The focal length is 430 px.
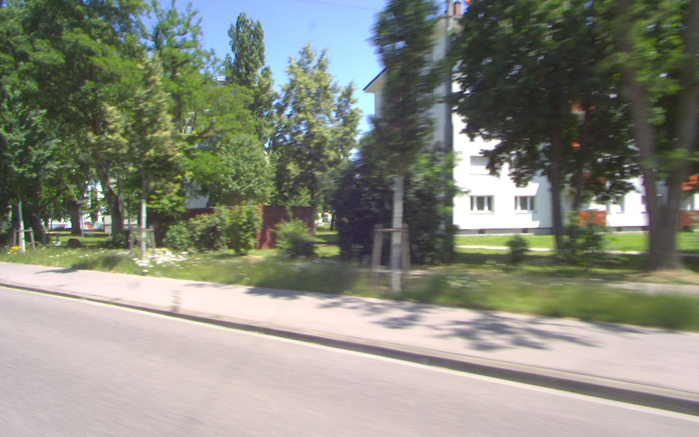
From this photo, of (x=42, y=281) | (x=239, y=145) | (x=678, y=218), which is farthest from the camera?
(x=239, y=145)

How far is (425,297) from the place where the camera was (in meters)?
7.52

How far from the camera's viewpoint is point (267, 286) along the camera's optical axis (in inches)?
377

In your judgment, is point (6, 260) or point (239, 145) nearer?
point (6, 260)

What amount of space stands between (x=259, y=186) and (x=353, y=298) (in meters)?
26.0

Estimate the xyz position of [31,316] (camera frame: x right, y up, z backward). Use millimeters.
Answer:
(-5322, -1574, -7226)

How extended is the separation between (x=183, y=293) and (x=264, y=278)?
1847mm

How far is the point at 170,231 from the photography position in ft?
65.4

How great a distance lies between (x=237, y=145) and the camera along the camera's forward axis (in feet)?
121

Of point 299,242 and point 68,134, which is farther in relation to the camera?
point 68,134

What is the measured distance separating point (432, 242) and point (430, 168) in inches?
83.7

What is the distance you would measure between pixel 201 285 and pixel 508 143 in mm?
13110

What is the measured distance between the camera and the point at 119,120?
1287cm

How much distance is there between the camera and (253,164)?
32.7 meters

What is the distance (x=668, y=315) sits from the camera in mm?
5787

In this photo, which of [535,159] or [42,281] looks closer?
[42,281]

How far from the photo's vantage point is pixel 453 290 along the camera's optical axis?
24.9 ft

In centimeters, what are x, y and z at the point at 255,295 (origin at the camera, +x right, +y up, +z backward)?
(-186, -147, -858)

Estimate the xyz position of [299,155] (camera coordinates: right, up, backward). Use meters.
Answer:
(-2.69, 3.30, -23.43)

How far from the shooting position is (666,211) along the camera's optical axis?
965 cm

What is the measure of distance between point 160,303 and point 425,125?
5.91m

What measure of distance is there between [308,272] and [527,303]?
4.64 meters

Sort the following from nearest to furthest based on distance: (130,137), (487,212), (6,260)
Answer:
1. (130,137)
2. (6,260)
3. (487,212)
